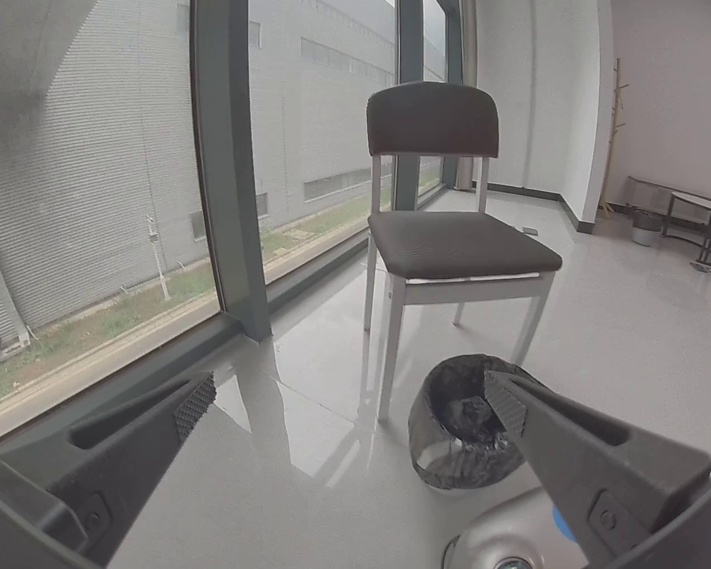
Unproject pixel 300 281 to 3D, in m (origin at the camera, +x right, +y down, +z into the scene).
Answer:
(-0.224, -0.009, 1.191)

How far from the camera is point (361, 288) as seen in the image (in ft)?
4.218

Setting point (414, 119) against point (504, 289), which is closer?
point (504, 289)

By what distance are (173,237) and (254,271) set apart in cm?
25.6

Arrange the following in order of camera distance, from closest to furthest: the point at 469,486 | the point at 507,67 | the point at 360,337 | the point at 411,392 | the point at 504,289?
the point at 469,486, the point at 504,289, the point at 411,392, the point at 360,337, the point at 507,67

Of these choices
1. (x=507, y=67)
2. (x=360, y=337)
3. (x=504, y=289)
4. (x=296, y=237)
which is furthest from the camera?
(x=507, y=67)

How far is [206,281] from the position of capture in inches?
34.63

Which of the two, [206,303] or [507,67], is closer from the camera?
[206,303]

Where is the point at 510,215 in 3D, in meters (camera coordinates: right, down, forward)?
(1.362, -0.564, 2.334)

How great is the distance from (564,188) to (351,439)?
128.32 inches

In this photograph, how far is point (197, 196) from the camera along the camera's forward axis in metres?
0.755

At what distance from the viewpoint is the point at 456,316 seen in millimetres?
1060

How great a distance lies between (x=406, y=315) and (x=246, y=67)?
0.975 m

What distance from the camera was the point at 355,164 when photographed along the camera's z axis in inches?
57.25

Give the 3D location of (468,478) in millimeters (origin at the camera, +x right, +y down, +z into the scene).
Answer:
(176, 307, 407)

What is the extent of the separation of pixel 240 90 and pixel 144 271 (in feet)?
1.795

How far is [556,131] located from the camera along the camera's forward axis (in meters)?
2.535

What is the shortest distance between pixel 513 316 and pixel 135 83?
1.452 metres

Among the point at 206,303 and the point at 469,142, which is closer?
the point at 469,142

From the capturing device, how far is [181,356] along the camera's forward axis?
30.35 inches

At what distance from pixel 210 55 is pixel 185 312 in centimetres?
75.2

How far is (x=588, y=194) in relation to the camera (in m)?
1.843

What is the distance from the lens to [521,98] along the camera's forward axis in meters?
2.547
